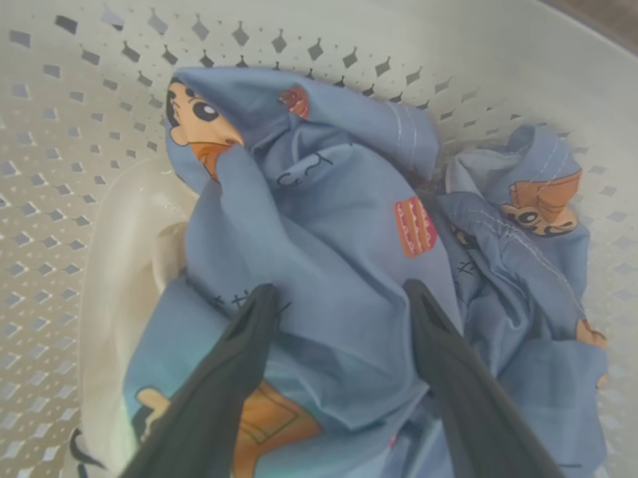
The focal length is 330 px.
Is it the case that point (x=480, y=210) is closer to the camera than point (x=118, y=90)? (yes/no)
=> yes
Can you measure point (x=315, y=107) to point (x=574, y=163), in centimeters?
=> 12.0
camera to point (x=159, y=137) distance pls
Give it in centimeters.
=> 20.0
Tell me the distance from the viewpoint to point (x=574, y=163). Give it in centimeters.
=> 13.8
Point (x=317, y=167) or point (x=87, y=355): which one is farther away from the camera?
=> point (x=87, y=355)
